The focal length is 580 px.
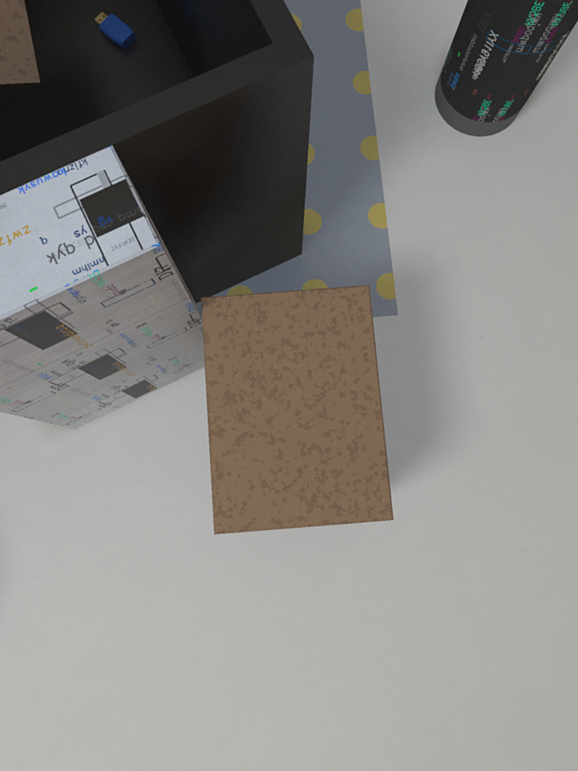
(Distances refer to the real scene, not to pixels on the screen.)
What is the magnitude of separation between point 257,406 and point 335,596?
0.462 ft

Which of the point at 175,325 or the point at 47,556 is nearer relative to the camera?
the point at 175,325

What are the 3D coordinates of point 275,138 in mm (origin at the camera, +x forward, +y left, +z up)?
(225, 5, 95)

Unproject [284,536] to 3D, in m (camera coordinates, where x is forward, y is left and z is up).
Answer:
(0.332, 0.003, -0.086)

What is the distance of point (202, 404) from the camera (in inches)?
13.52

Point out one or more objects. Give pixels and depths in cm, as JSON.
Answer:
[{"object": "box", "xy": [294, 410], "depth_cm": 24.6}]

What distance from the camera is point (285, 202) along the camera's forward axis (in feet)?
0.922

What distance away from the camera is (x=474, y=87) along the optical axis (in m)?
0.332

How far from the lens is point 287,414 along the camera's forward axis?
246 mm

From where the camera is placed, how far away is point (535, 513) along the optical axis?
0.334 m

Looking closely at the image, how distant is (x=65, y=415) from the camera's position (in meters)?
0.303

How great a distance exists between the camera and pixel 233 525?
0.782ft

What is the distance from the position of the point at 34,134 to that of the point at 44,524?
0.240 metres

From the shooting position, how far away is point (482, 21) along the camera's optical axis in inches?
11.58

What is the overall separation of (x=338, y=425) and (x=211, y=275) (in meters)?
0.127

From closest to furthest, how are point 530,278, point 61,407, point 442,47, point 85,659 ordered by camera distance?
point 61,407 < point 85,659 < point 530,278 < point 442,47

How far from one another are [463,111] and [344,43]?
0.094 m
